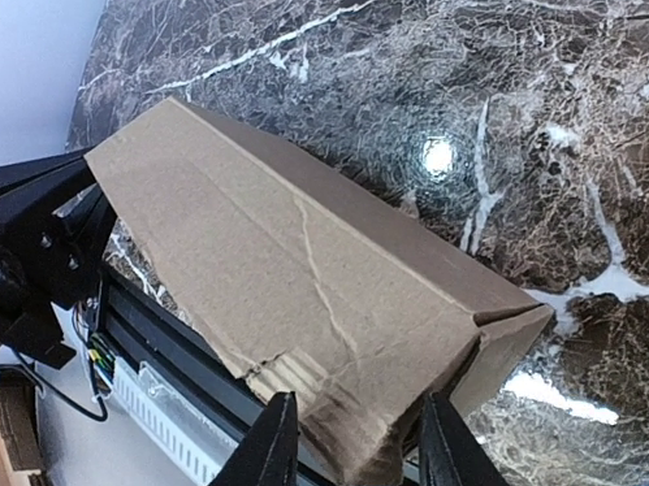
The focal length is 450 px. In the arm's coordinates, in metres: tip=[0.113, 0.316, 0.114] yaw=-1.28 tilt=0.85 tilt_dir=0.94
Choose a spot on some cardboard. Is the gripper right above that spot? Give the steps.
Cardboard: pixel (323, 295)
Going straight down, the gripper lands at: (360, 413)
Offset right in the image ≈ -0.016 m
Offset up in the image ≈ 0.028 m
Image right, in the arm's axes = (cos(yaw), sin(yaw)) = (cos(-1.28), sin(-1.28)) = (0.287, -0.958)
Image up, in the arm's axes = (-sin(yaw), cos(yaw)) = (0.958, 0.287)
Move = offset right × image right + offset up × image up = -0.016 × (0.287, -0.958) + 0.028 × (0.958, 0.287) = (0.022, 0.023) m
Goal = tip + move = (0.113, 0.316) + (0.022, 0.023) = (0.135, 0.339) m
Length of the move = √(0.022² + 0.023²) = 0.032 m
Lined up (within 0.02 m)? 0.032 ≥ 0.02, so no
